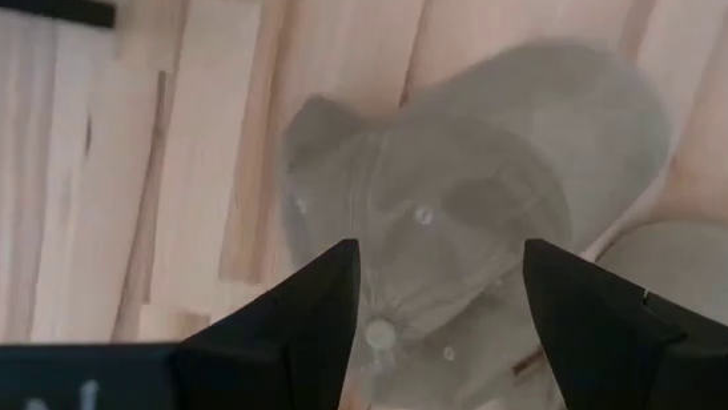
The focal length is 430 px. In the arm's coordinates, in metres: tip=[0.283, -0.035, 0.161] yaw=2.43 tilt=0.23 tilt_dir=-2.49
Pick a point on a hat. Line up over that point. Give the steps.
Hat: at (517, 156)
Going straight down, the gripper lands at: (422, 207)
Error right in the picture: about 0.055 m
Error up in the picture: about 0.019 m
Picture right, in the arm's axes = (cos(yaw), sin(yaw)) = (cos(2.43), sin(2.43)) = (-0.757, 0.653)
Picture up, in the arm's axes = (-sin(yaw), cos(yaw)) = (-0.653, -0.757)
Move = error right * picture right + error up * picture up = 0.055 * (-0.757, 0.653) + 0.019 * (-0.653, -0.757) = (-0.054, 0.022) m
New position = tip + move = (0.283, -0.035) + (-0.054, 0.022) = (0.229, -0.013) m
Length of the move = sqrt((-0.054)^2 + 0.022^2) = 0.058 m
Already lined up (within 0.02 m)? 0.058 >= 0.02, so no
